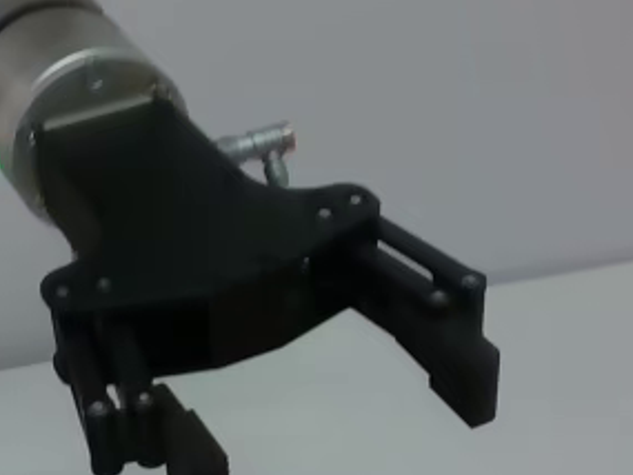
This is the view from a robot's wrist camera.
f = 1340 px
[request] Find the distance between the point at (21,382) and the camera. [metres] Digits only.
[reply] 0.807
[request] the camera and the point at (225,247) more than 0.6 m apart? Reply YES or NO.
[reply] NO.
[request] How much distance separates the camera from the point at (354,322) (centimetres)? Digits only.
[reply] 84.7
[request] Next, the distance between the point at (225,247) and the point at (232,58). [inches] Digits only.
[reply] 19.6
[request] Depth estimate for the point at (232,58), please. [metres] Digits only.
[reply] 0.824
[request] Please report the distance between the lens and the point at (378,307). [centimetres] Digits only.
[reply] 35.3
